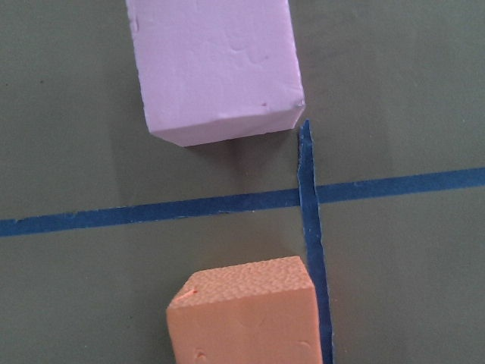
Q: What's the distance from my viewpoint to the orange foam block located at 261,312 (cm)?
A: Maybe 13.2 centimetres.
